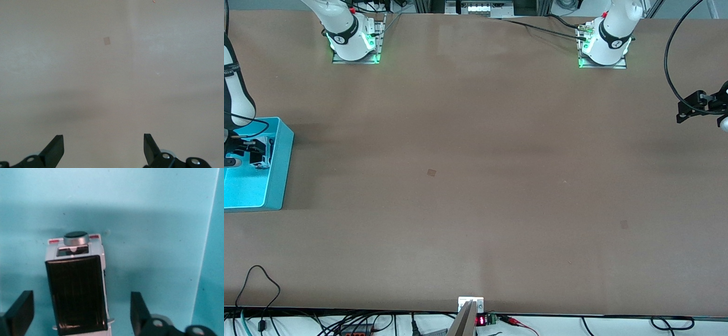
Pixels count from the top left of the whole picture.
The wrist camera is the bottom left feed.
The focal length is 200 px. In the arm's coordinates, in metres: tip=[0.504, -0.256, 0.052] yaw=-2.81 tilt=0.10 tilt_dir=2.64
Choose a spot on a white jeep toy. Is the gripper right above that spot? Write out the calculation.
White jeep toy: at (79, 296)
Spot straight below the gripper: (83, 300)
Error right in the image ≈ -0.004 m
Error up in the image ≈ 0.004 m
Image right, in the arm's axes = (cos(yaw), sin(yaw)) = (cos(-2.81), sin(-2.81)) = (-0.946, -0.326)
Image up, in the arm's axes = (-sin(yaw), cos(yaw)) = (0.326, -0.946)
Move = error right × image right + error up × image up = -0.004 × (-0.946, -0.326) + 0.004 × (0.326, -0.946) = (0.005, -0.002) m
Target = tip + move = (0.504, -0.256) + (0.005, -0.002) = (0.509, -0.258) m
Length of the move = √(0.005² + (-0.002)²) = 0.005 m
Lined up (within 0.02 m)? 0.005 < 0.02, so yes
